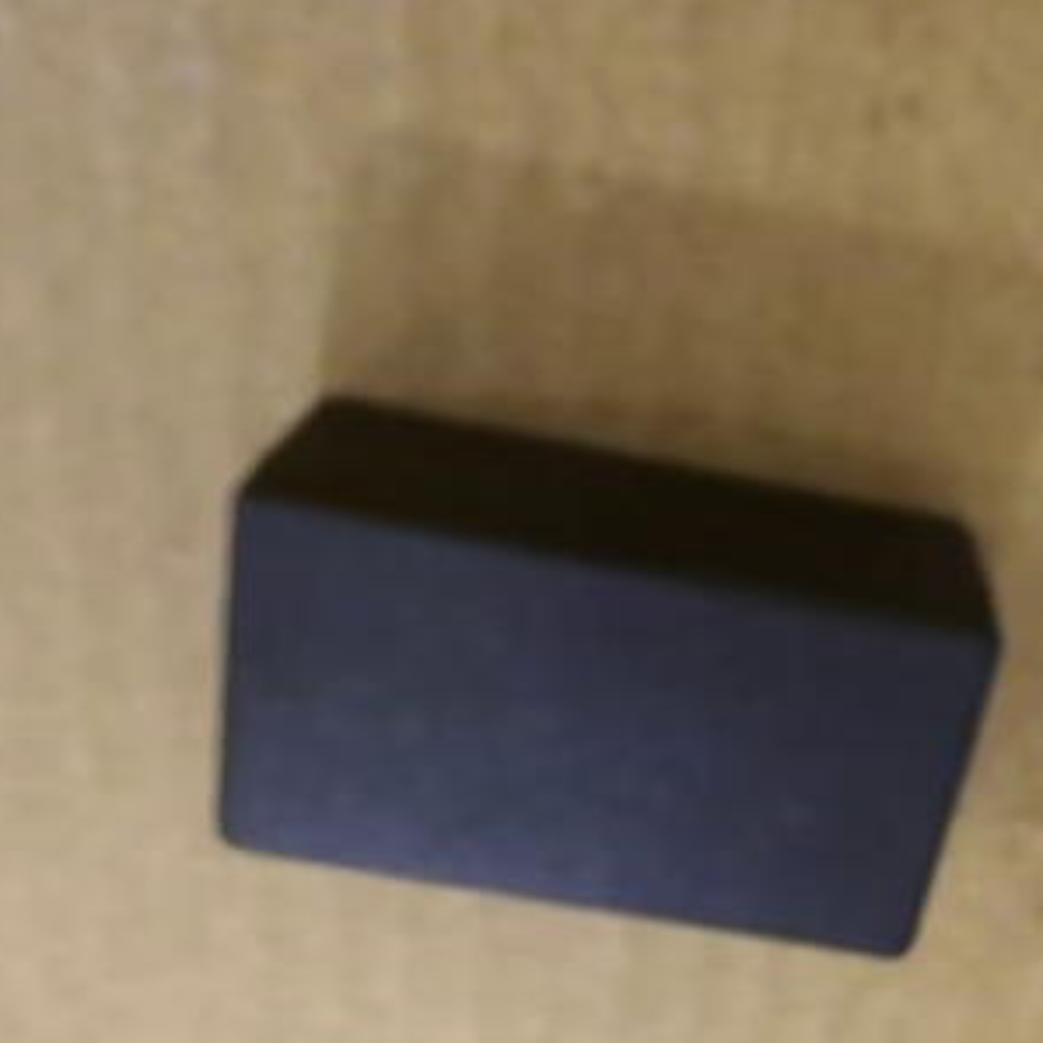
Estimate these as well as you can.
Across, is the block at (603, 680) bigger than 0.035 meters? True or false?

false

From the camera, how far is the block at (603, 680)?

The block at (603, 680) sits about 134 millimeters away.

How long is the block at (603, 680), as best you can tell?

It comes to about 34 millimeters.

